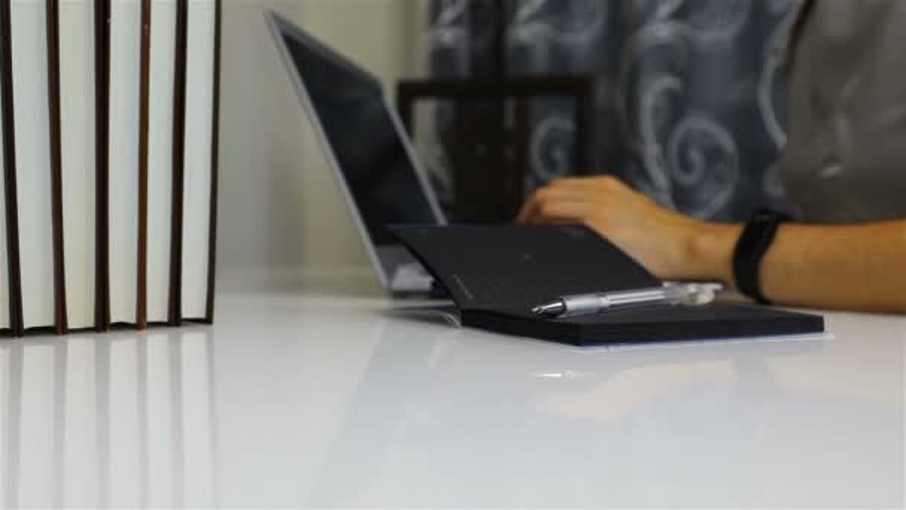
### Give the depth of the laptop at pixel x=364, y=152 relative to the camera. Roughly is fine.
About 1.26m

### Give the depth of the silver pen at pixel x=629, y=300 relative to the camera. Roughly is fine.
About 0.93m

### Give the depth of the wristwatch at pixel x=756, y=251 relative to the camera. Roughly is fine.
About 1.12m

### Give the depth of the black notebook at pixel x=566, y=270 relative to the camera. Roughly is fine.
About 1.00m

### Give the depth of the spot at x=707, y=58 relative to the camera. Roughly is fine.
About 1.61m

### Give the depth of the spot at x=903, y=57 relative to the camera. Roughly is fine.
About 1.22m

